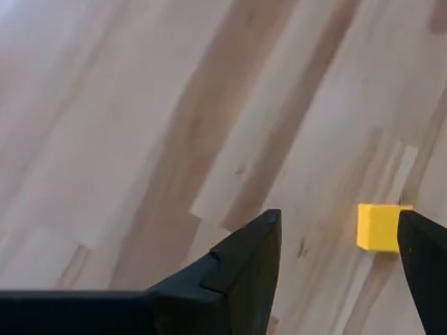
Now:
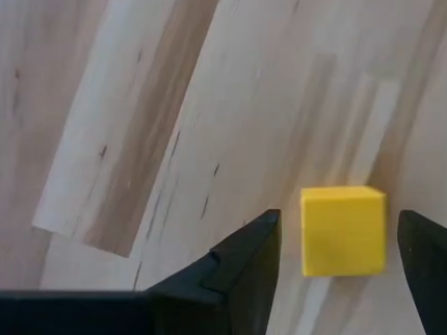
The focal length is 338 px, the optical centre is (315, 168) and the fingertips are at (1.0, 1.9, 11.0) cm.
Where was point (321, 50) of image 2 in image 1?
[373, 124]
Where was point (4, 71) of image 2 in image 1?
[188, 120]
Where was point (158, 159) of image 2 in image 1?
[272, 181]
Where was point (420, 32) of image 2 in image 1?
[430, 119]
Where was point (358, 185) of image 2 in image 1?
[391, 205]
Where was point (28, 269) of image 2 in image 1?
[182, 243]
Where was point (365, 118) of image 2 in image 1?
[397, 166]
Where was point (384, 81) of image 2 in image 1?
[409, 145]
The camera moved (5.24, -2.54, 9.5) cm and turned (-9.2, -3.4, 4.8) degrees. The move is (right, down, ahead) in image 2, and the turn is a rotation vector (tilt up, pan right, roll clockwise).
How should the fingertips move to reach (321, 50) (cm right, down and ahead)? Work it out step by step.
Match in image 1: (373, 124)
Lens distortion: small
Corrected for the turn = (373, 124) rotated by (9.2, 3.4, -4.8) degrees = (390, 60)
Shift in x = 390 − 321 = 69 px
Pixels from centre = 390 − 315 = 75 px
Depth = (focal length × move right − pixels from centre × move ahead) / shift = (338 × 5.24 − 75 × 9.5) / 69 = (1771.12 − 712.5) / 69 = 1058.62 / 69 = 15.3 cm
Right of the camera = (x − centre x) × depth / focal length = (321 − 315) × 15.3 / 338 = 0.3 cm
Down from the camera = (y − centre y) × depth / focal length = (50 − 168) × 15.3 / 338 = -5.3 cm
From the fingertips = (right, down, depth) − fingertips = (0.3, -5.3, 15.3) − (1.0, 1.9, 11.0) = (-0.7, -7.2, 4.3) cm
Between the fingers? no
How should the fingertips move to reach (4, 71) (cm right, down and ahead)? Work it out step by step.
Match in image 1: (188, 120)
Lens distortion: small
Corrected for the turn = (188, 120) rotated by (9.2, 3.4, -4.8) degrees = (201, 75)
Shift in x = 201 − 4 = 197 px
Pixels from centre = 201 − 315 = -114 px
Depth = (focal length × move right − pixels from centre × move ahead) / shift = (338 × 5.24 − (-114) × 9.5) / 197 = (1771.12 − (-1083)) / 197 = 2854.12 / 197 = 14.5 cm
Right of the camera ≈ -13.5 cm
Down from the camera ≈ -4.2 cm
From the fingertips = (right, down, depth) − fingertips = (-13.5, -4.2, 14.5) − (1.0, 1.9, 11.0) = (-14.5, -6.1, 3.5) cm
Between the fingers? no
